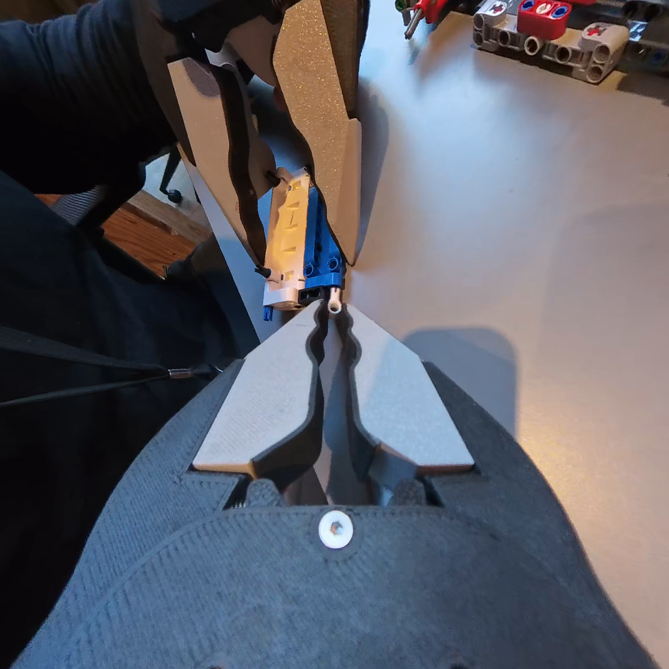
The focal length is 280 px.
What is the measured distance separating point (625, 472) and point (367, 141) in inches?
7.88

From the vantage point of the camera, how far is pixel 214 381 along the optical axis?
3.42 inches

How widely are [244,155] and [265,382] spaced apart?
4.99 inches

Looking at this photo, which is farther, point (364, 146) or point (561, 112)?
point (364, 146)

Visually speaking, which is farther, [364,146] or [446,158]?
[364,146]

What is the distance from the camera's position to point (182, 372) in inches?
9.35

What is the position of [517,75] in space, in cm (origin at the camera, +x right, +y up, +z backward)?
(9.1, 13.0, -14.2)

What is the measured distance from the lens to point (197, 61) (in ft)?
0.412

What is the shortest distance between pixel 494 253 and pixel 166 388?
0.253 meters

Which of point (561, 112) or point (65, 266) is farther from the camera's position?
point (65, 266)

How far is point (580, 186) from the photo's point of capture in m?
0.119

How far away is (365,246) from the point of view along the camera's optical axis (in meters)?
0.160

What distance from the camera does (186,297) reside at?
1.039 feet

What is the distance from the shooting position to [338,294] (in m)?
0.152

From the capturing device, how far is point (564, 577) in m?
0.048

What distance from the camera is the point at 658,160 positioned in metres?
0.109

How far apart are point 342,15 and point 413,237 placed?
0.088 m

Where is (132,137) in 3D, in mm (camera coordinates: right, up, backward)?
(-199, 194, -279)

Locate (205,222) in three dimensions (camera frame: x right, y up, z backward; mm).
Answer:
(-638, 553, -1401)

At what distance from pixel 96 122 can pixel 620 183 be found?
0.392m

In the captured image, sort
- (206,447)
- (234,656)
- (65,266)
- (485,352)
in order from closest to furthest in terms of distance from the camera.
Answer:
(234,656) → (206,447) → (485,352) → (65,266)

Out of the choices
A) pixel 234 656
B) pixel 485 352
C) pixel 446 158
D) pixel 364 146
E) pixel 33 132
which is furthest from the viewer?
pixel 33 132

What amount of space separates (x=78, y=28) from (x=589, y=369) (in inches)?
16.23
